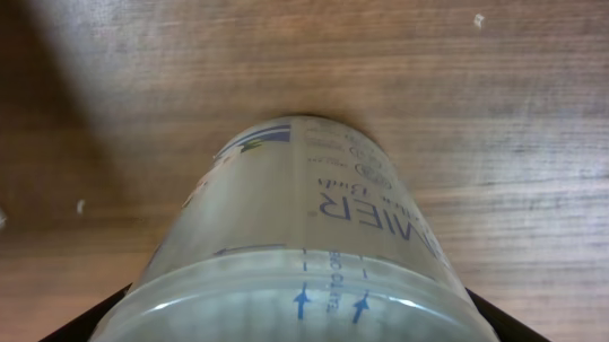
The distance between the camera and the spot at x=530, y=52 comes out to 0.111 m.
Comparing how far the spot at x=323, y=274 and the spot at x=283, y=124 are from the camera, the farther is the spot at x=283, y=124.
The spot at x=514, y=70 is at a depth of 0.114 m.
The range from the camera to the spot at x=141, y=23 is 0.115 m.
